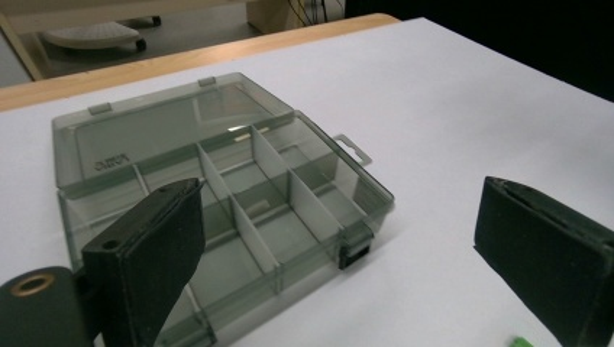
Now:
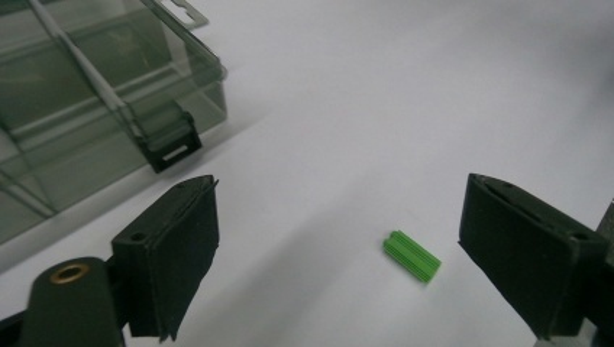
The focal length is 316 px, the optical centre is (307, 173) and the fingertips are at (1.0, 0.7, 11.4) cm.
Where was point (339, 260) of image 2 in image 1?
out of view
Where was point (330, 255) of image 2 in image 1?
out of view
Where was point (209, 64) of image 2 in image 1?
[385, 201]
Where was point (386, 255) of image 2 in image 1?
out of view
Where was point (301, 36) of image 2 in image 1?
[420, 164]
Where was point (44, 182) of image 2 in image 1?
[283, 279]
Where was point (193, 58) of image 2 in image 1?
[367, 191]
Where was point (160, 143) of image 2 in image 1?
[354, 252]
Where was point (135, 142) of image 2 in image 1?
[339, 250]
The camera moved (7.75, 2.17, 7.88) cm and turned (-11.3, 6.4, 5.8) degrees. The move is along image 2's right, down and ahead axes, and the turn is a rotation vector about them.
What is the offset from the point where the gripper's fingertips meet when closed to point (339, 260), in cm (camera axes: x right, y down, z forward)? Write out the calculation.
Match in image 1: out of view, so can't triangulate
Depth ≈ 14.4 cm
Right of the camera = (x − centre x) × depth ÷ focal length = (339 − 307) × 14.4 ÷ 316 = 1.5 cm
Down from the camera = (y − centre y) × depth ÷ focal length = (260 − 173) × 14.4 ÷ 316 = 4.0 cm
Offset = (right, down, depth) − fingertips = (1.5, 4.0, 14.4) − (1.0, 0.7, 11.4) = (0.5, 3.3, 3.0) cm
Would closing now pinch that exact spot? no
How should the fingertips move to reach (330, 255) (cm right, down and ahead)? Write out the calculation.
Match in image 1: out of view, so can't triangulate
Depth ≈ 14.5 cm
Right of the camera = (x − centre x) × depth ÷ focal length = (330 − 307) × 14.5 ÷ 316 = 1.1 cm
Down from the camera = (y − centre y) × depth ÷ focal length = (255 − 173) × 14.5 ÷ 316 = 3.8 cm
Offset = (right, down, depth) − fingertips = (1.1, 3.8, 14.5) − (1.0, 0.7, 11.4) = (0.1, 3.1, 3.1) cm
Would closing now pinch that exact spot? no
